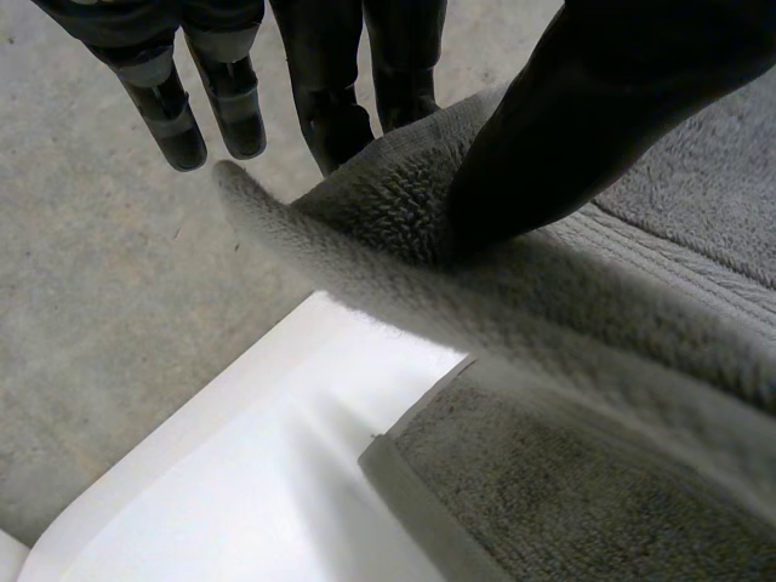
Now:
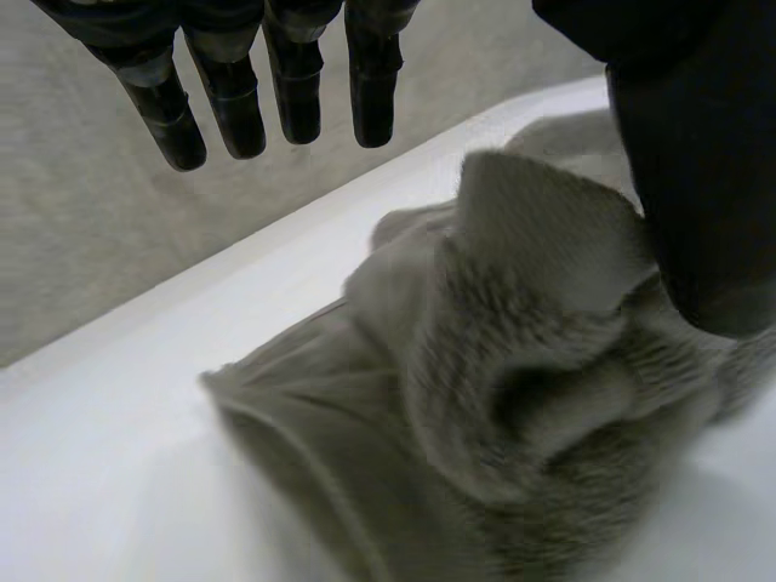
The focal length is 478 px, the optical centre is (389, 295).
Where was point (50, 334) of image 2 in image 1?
[304, 289]
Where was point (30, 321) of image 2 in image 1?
[288, 280]
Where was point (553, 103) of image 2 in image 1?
out of view
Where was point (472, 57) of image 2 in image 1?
out of view
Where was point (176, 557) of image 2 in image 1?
out of view
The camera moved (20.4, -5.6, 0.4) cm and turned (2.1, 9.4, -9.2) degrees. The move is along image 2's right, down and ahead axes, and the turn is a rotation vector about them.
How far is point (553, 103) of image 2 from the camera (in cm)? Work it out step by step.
Same point in image 1: out of view, so can't triangulate
Depth by eye ≈ 69.1 cm
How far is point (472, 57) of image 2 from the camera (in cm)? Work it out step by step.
Same point in image 1: out of view, so can't triangulate
Depth by eye ≈ 84.2 cm
